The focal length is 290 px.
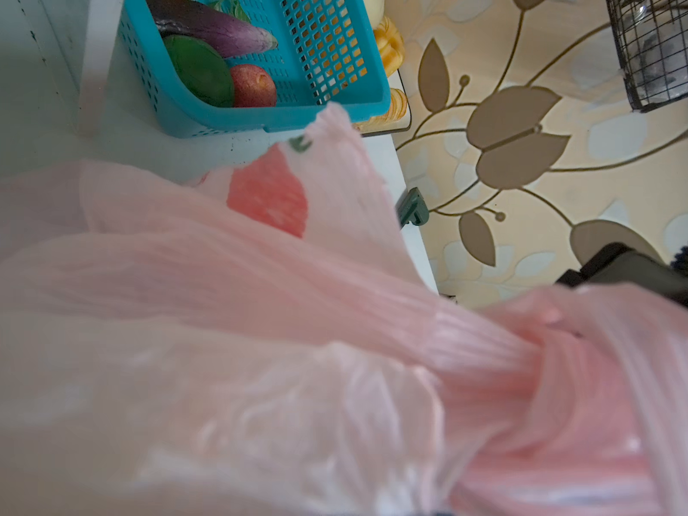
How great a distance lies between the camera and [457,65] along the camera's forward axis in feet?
1.647

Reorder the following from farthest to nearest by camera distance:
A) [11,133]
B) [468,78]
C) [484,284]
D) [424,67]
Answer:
1. [484,284]
2. [424,67]
3. [468,78]
4. [11,133]

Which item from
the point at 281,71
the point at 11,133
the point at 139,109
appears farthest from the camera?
the point at 281,71

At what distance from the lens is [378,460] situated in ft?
0.304

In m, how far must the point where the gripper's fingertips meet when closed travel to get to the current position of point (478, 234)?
0.547

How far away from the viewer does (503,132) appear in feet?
1.612

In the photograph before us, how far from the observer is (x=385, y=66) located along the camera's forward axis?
49.1 cm

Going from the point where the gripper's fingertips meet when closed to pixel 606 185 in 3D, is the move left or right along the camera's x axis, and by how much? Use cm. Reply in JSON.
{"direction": "right", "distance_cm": 38.9}

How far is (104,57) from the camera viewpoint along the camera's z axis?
150mm

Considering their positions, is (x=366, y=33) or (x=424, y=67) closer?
(x=366, y=33)

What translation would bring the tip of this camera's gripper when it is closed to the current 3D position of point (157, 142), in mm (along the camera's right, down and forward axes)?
(-162, -145, 155)

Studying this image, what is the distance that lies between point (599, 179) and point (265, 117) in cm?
49.1

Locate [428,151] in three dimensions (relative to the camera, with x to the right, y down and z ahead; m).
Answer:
(0.167, -0.198, 0.576)

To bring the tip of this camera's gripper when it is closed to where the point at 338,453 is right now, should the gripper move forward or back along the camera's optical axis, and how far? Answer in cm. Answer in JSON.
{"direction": "back", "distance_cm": 2.4}

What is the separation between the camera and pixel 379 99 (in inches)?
13.16

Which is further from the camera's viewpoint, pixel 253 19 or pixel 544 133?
pixel 544 133

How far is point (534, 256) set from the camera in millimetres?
516

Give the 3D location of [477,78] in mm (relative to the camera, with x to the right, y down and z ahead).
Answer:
(225, -284, 490)

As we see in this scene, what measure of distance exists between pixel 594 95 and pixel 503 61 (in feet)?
0.448

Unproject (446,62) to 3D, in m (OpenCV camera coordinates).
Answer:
(0.180, -0.323, 0.512)

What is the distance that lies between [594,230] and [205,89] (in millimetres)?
557

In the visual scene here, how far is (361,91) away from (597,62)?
33.5cm

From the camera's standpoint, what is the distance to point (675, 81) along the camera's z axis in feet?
0.873

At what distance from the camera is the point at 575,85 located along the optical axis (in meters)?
0.420

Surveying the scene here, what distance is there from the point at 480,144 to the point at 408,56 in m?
0.207

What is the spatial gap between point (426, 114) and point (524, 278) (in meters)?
0.343

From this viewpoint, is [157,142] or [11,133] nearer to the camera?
[11,133]
